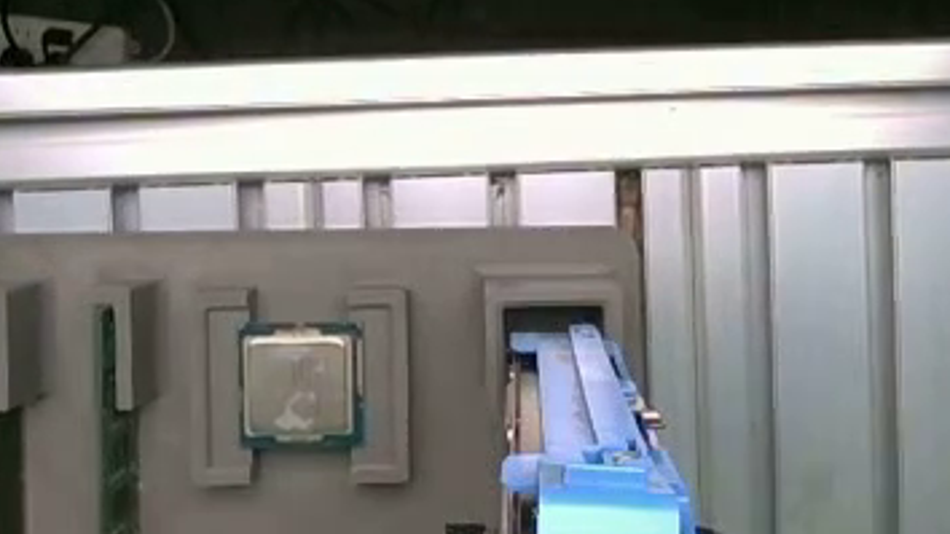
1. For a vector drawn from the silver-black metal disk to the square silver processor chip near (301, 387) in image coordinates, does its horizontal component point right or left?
left
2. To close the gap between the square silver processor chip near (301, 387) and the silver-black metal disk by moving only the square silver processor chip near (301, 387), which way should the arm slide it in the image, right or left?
right
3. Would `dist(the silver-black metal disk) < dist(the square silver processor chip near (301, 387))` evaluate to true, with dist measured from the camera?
yes
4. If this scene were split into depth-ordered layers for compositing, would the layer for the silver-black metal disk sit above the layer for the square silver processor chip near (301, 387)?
yes
